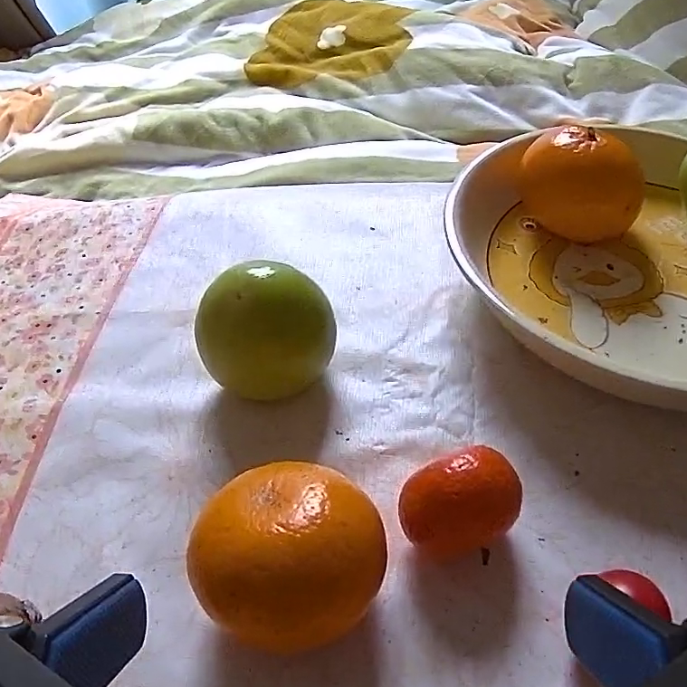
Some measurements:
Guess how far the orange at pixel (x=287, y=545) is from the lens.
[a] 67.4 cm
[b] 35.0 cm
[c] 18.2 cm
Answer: c
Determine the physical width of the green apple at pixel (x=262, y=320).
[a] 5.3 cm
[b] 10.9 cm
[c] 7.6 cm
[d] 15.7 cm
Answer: a
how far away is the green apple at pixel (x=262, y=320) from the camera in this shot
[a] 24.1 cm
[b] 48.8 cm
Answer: a
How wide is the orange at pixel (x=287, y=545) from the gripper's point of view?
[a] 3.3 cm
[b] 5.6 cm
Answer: b
